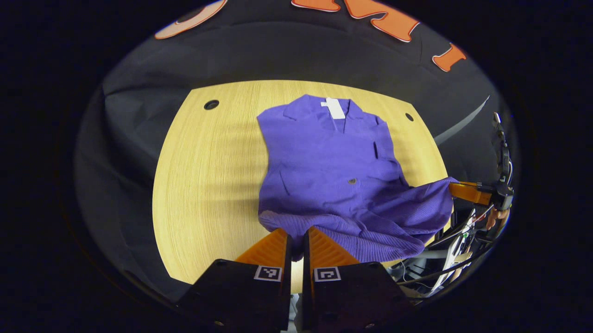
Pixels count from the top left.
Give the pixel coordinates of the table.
x=199, y=185
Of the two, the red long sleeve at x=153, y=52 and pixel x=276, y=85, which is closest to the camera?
I'd need a view that shows the red long sleeve, and this one doesn't.
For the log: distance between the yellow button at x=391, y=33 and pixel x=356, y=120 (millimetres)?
No yellow button in view, so I can't say.
